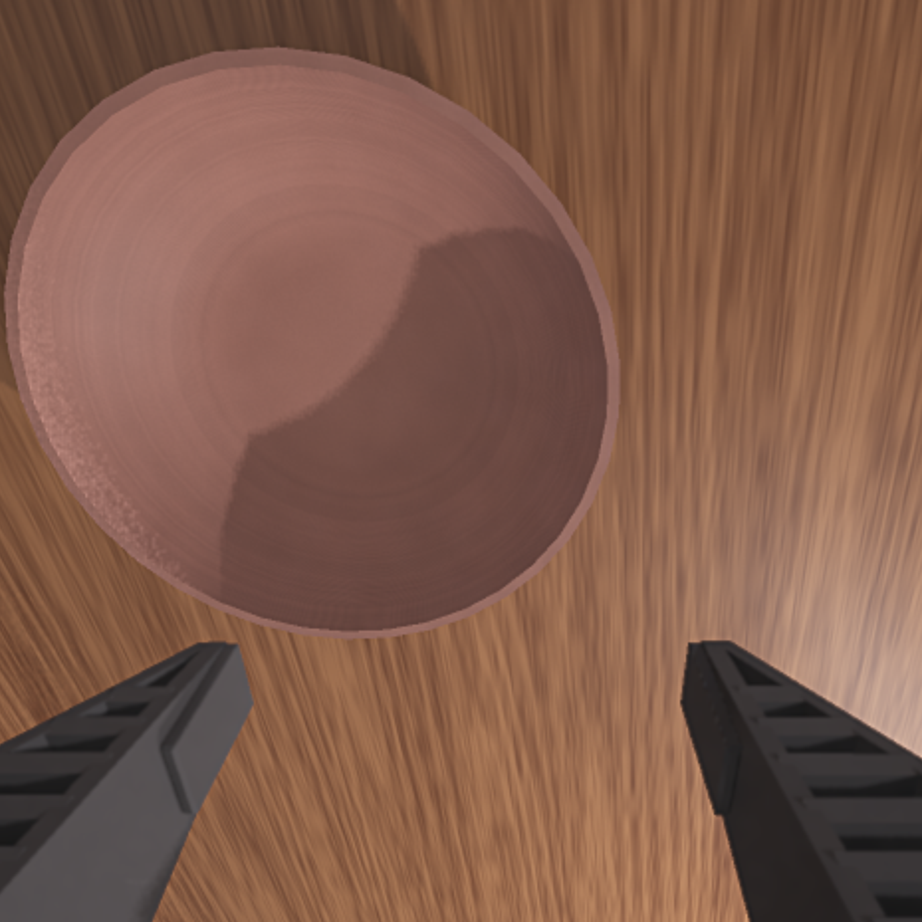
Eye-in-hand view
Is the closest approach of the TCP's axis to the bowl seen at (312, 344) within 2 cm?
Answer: No
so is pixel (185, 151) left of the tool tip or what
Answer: Yes
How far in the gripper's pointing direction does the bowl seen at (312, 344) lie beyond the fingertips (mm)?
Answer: 106 mm
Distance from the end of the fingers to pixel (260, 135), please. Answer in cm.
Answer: 13.2 cm
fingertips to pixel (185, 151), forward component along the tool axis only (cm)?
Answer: 8.7 cm
